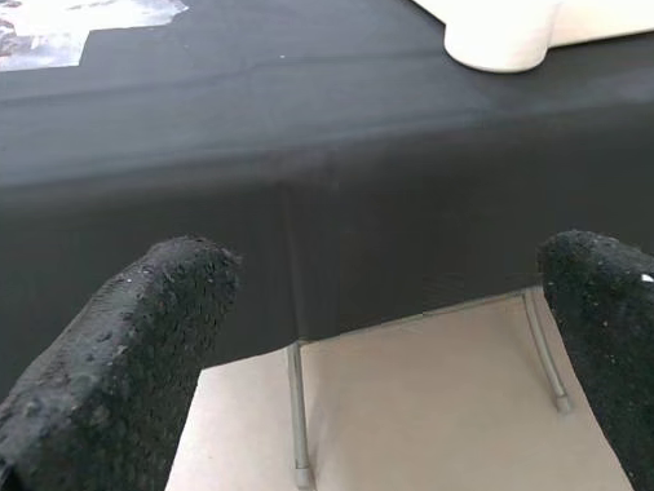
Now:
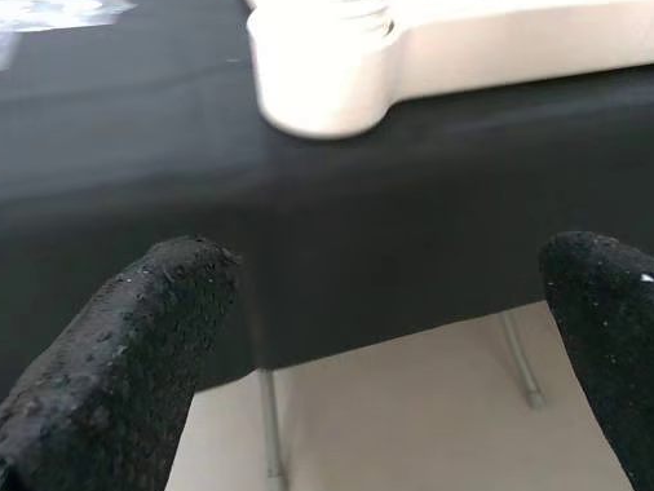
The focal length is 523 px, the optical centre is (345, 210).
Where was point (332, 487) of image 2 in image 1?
[358, 480]
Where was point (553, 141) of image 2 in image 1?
[580, 130]
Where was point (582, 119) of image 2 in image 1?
[607, 111]
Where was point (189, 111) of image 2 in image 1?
[244, 100]
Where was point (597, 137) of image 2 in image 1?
[622, 128]
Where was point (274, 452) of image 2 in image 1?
[302, 443]
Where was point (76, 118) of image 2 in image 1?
[145, 105]
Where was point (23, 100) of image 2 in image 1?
[98, 89]
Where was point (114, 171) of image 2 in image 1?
[180, 151]
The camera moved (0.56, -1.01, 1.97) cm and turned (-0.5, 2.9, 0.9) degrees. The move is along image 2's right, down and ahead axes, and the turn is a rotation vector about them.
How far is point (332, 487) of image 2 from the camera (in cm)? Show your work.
Match in image 1: (358, 480)
Lens distortion: small
Without the rotation = (358, 480) rotated by (0.5, -2.9, -0.9) degrees = (336, 474)
Parallax in y = 474 − 487 = -13 px
Pixels from centre = 474 − 210 = 264 px
Depth = (focal length × move down − pixels from centre × move ahead) ÷ parallax = (523 × (-1.01) − 264 × 1.97) ÷ (-13) = (-528.23 − 520.08) ÷ (-13) = -1048.31 ÷ (-13) = 80.6 cm
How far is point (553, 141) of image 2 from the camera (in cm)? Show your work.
Match in image 1: (580, 130)
Lens distortion: small
Without the rotation = (580, 130) rotated by (0.5, -2.9, -0.9) degrees = (548, 124)
Parallax in y = 124 − 141 = -17 px
Pixels from centre = 124 − 210 = -86 px
Depth = (focal length × move down − pixels from centre × move ahead) ÷ parallax = (523 × (-1.01) − (-86) × 1.97) ÷ (-17) = (-528.23 − (-169.42)) ÷ (-17) = -358.81 ÷ (-17) = 21.1 cm
